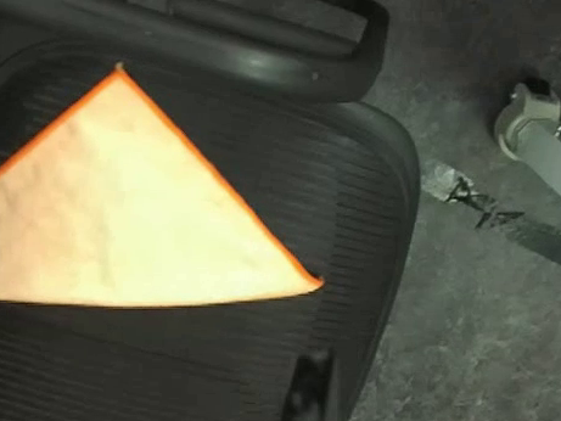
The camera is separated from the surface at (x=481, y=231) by 1311 mm.
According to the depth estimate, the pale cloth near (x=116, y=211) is 828 mm from the camera.
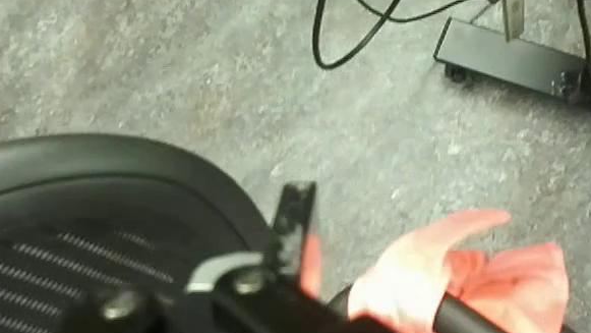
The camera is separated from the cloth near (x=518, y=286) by 609 mm.
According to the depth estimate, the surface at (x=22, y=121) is 1457 mm from the camera.
